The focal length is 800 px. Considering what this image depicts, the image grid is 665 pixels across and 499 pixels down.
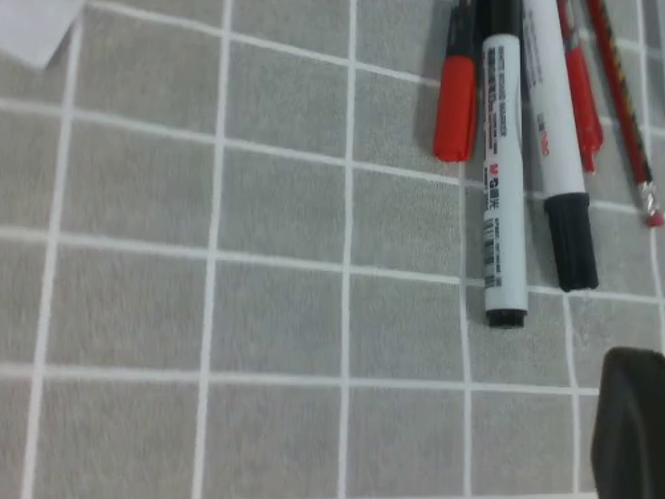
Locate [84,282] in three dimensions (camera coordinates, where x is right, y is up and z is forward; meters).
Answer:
(-0.074, -0.010, 0.245)

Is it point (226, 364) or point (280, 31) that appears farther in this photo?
point (280, 31)

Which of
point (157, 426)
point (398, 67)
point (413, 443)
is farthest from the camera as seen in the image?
point (398, 67)

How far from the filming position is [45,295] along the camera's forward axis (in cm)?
24.0

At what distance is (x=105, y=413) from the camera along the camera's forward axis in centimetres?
24.0

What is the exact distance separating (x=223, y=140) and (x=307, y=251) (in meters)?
0.047

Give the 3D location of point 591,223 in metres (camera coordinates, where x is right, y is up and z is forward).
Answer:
(0.105, 0.011, 0.324)

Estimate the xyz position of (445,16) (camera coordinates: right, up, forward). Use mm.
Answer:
(45, 92, 317)

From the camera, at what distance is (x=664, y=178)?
0.344 metres

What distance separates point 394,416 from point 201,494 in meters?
0.070

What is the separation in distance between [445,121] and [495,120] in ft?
0.066

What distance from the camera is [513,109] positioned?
301 mm

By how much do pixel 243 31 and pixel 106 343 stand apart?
0.116 m

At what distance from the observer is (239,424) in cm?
25.5

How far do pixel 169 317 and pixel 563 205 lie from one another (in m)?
0.151

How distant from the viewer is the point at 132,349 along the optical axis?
9.70 inches

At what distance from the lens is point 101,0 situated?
0.262m

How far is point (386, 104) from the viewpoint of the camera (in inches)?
11.73

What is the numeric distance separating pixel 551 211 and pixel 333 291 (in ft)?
0.303

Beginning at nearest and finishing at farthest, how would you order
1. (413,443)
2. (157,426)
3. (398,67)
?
(157,426) → (413,443) → (398,67)

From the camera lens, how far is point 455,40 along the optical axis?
0.305 meters

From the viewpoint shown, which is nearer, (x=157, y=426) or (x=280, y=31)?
(x=157, y=426)

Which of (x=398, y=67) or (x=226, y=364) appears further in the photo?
(x=398, y=67)
